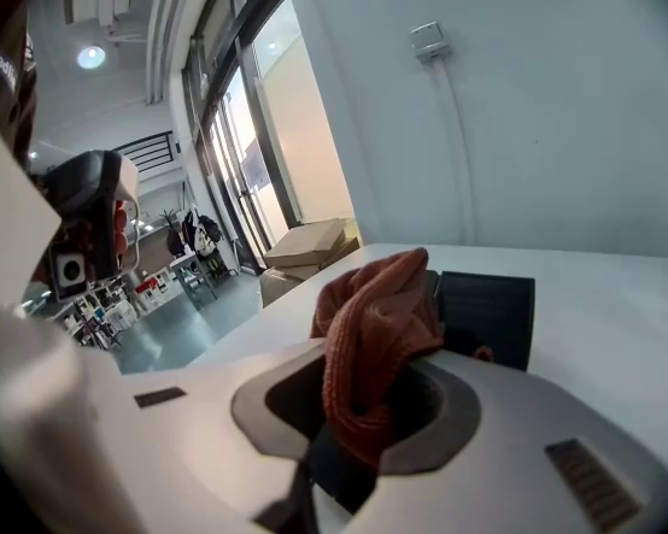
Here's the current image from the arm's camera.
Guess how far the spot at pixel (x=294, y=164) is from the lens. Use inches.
approximately 45.2 inches
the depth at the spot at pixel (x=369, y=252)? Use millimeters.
approximately 509 millimeters
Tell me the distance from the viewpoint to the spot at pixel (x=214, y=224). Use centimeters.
approximately 274.0 centimeters
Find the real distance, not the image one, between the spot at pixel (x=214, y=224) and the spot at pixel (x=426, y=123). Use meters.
approximately 3.307 meters
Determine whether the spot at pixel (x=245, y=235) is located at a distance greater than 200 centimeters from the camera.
yes
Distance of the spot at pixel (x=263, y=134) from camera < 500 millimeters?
no
